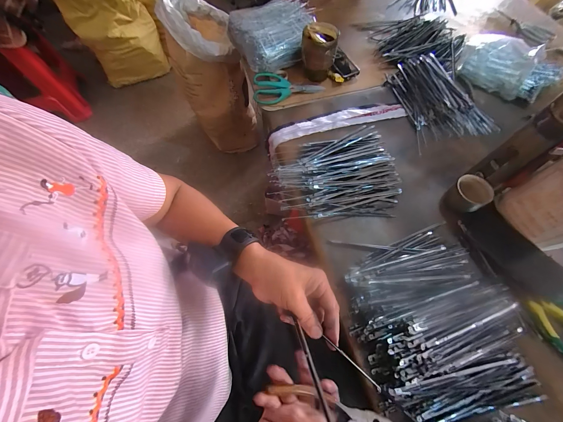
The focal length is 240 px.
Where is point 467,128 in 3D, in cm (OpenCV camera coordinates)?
(42.6, -19.0, 55.5)

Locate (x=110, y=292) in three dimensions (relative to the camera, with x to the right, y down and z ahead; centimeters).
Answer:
(-14.8, 7.0, 20.9)

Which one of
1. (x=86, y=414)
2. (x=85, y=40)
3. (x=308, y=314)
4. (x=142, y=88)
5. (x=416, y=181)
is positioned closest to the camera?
(x=86, y=414)

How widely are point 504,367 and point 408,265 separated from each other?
0.613 ft

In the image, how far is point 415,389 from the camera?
33.2 cm

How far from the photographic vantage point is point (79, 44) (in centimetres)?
164.4

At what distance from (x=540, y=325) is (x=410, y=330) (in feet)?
0.74

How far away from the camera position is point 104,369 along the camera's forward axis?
194mm

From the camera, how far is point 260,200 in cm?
122.3

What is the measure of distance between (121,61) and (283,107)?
1294 millimetres

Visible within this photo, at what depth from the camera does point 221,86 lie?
0.99 metres

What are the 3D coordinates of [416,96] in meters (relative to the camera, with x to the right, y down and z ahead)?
(0.330, -0.280, 0.593)

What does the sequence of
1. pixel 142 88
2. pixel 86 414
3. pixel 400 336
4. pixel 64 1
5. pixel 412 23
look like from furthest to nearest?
pixel 142 88, pixel 64 1, pixel 412 23, pixel 400 336, pixel 86 414

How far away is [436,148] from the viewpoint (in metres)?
0.55

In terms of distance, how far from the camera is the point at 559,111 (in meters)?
0.34

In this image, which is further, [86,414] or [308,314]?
[308,314]

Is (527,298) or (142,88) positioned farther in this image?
(142,88)

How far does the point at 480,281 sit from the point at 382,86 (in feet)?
1.70

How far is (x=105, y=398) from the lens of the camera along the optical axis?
195mm

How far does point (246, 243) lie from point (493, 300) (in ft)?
1.30

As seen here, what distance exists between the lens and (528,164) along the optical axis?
0.39 meters

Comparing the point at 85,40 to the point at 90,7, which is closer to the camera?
the point at 90,7

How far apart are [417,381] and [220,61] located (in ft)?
3.46
